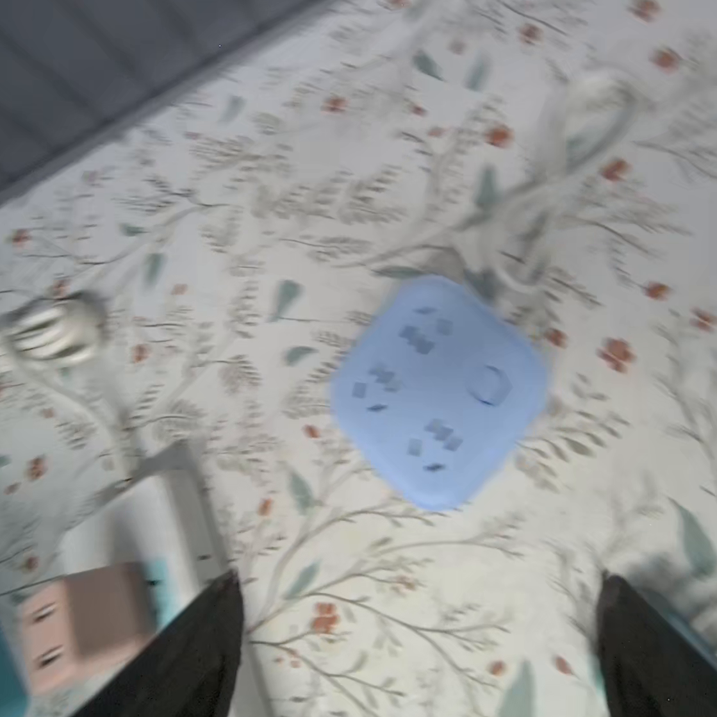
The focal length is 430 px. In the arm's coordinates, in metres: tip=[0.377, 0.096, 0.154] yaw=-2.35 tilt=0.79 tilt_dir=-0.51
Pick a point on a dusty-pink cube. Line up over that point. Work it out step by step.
Dusty-pink cube: pixel (86, 622)
Going straight down, the gripper lands at: (485, 534)
Offset right in the image ≈ -0.178 m
Offset up in the image ≈ -0.034 m
Image right, in the arm's axes = (cos(yaw), sin(yaw)) = (cos(-2.35), sin(-2.35)) = (-0.703, -0.711)
Image up, in the arm's axes = (-sin(yaw), cos(yaw)) = (0.711, -0.703)
Move = offset right × image right + offset up × image up = -0.178 × (-0.703, -0.711) + (-0.034) × (0.711, -0.703) = (0.101, 0.150) m
Target = tip + move = (0.377, 0.096) + (0.101, 0.150) = (0.478, 0.246) m
Distance to move = √(0.101² + 0.150²) = 0.181 m
Lined up already (within 0.02 m)? 0.181 ≥ 0.02, so no
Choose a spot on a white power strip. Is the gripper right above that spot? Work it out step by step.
White power strip: pixel (154, 526)
Going straight down, the gripper lands at: (485, 534)
Offset right in the image ≈ -0.183 m
Offset up in the image ≈ 0.003 m
Image right, in the arm's axes = (cos(yaw), sin(yaw)) = (cos(-2.35), sin(-2.35)) = (-0.703, -0.711)
Image up, in the arm's axes = (-sin(yaw), cos(yaw)) = (0.711, -0.703)
Move = offset right × image right + offset up × image up = -0.183 × (-0.703, -0.711) + 0.003 × (0.711, -0.703) = (0.131, 0.128) m
Target = tip + move = (0.377, 0.096) + (0.131, 0.128) = (0.508, 0.224) m
Distance to move = √(0.131² + 0.128²) = 0.183 m
Lined up (within 0.02 m)? 0.183 ≥ 0.02, so no
